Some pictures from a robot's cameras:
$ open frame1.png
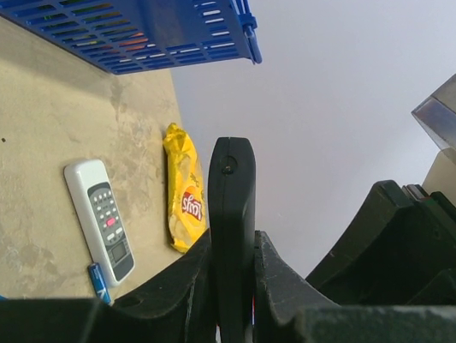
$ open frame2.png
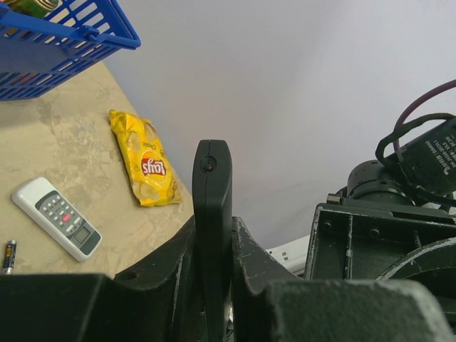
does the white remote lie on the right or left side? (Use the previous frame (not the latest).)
left
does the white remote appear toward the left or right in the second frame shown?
left
